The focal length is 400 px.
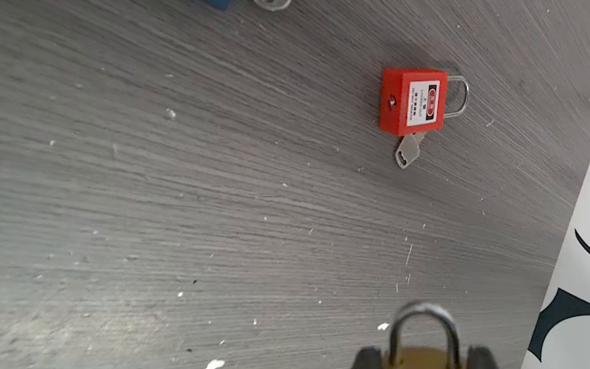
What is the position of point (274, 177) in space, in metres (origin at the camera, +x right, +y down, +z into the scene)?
(-0.008, -0.004, 0.236)

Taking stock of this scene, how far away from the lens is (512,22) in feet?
1.04

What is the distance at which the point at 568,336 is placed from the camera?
56.9 cm

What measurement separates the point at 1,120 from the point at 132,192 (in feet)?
0.16

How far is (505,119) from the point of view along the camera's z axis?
356 mm

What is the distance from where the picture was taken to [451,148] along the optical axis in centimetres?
31.8

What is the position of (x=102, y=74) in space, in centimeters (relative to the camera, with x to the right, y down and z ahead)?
(-7.0, -4.1, 18.2)

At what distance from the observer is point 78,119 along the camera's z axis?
18.3cm

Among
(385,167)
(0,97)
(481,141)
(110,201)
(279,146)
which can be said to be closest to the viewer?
(0,97)

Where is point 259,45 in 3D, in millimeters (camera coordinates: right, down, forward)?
(-15, -64, 208)

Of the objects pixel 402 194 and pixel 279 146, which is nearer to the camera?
pixel 279 146

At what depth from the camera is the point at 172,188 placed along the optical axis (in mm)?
209

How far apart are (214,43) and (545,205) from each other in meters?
0.46

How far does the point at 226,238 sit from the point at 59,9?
0.12m

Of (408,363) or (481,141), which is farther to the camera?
(481,141)

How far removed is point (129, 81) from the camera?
18.7cm

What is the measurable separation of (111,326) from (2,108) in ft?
0.31

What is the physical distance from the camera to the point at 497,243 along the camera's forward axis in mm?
414

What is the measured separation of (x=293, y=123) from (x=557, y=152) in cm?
39.7

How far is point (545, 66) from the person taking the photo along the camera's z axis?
0.37 m

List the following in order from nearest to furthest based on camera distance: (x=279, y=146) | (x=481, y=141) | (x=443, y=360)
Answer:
(x=443, y=360)
(x=279, y=146)
(x=481, y=141)

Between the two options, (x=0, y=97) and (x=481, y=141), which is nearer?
(x=0, y=97)

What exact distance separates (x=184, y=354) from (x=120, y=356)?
29 mm
